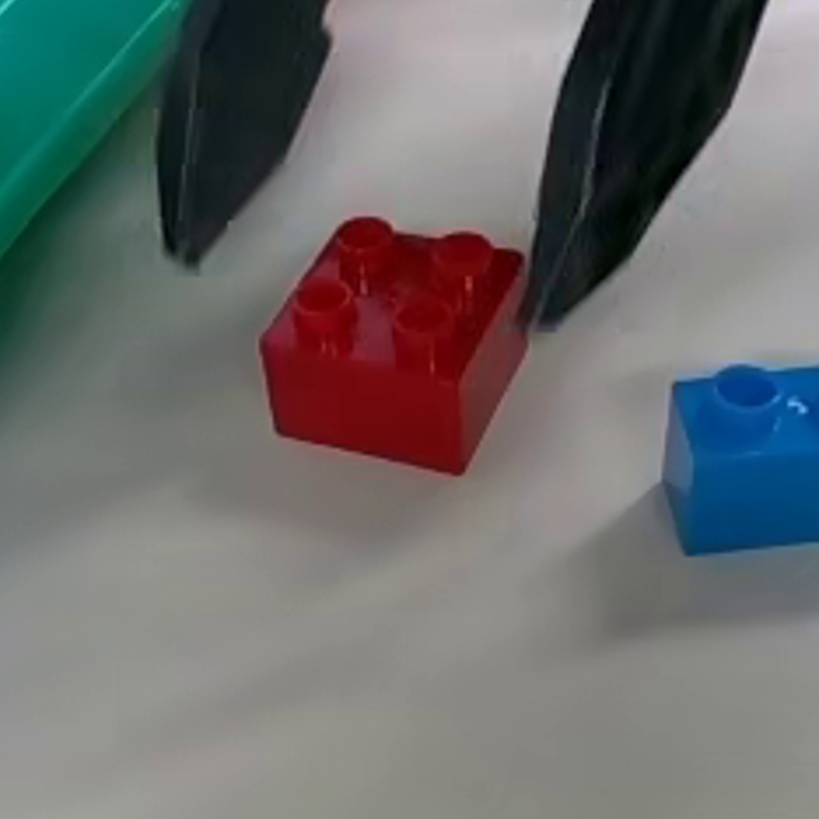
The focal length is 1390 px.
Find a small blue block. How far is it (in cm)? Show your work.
Pixel: (817, 453)
Edge pixels: (794, 369), (811, 540)
Apparent size = sqrt((811 - 794)^2 + (540 - 369)^2) = 172 px
Physical size ≈ 2.4 cm
Distance = focal length * physical size / apparent size = 1390 * 2.4 / 172 = 19.4 cm
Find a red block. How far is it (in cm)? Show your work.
Pixel: (397, 344)
Edge pixels: (281, 314), (517, 366)
Apparent size = sqrt((517 - 281)^2 + (366 - 314)^2) = 242 px
Physical size ≈ 3.8 cm
Distance = focal length * physical size / apparent size = 1390 * 3.8 / 242 = 21.8 cm
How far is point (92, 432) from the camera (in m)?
0.226
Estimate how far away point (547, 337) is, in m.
0.228
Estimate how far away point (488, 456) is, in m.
0.212
